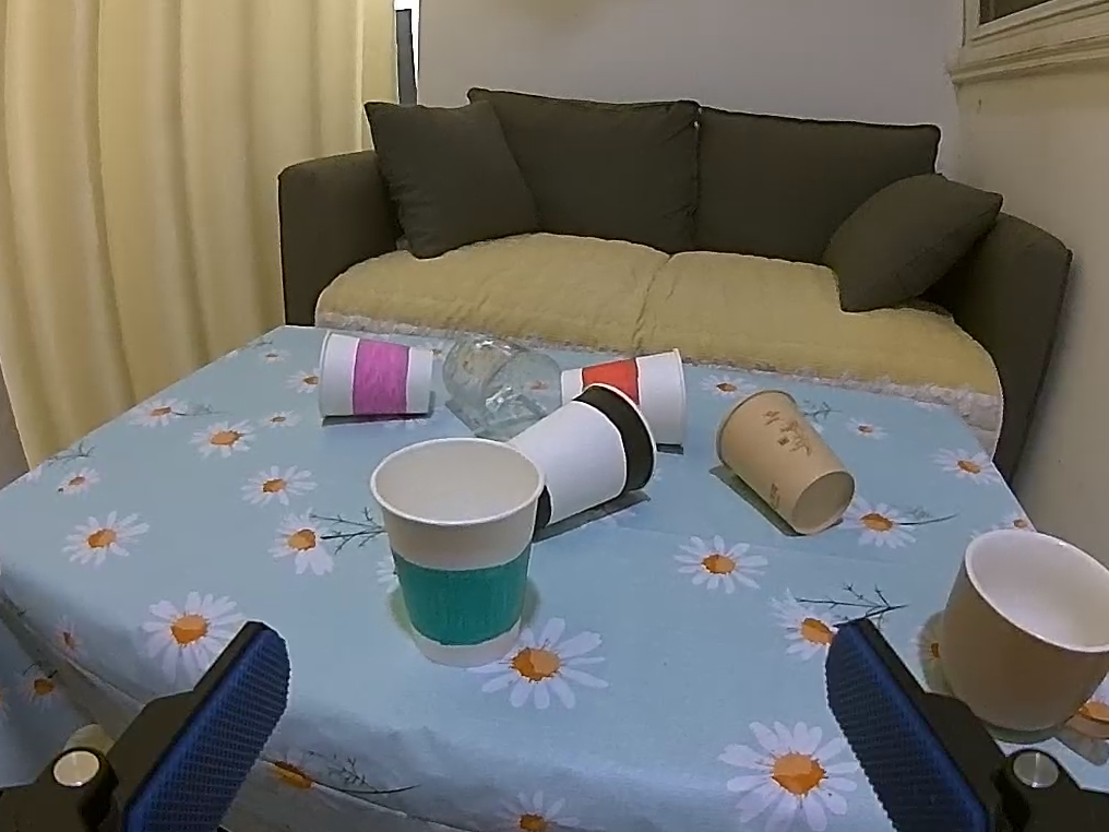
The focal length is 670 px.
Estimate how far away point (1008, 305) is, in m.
0.840
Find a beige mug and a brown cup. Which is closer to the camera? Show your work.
Beige mug: pixel (1017, 634), depth ≈ 22.7 cm
Brown cup: pixel (768, 442), depth ≈ 41.8 cm
Depths: 22.7 < 41.8
Closer to the camera: beige mug
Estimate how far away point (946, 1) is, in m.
1.121
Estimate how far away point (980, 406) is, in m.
0.850
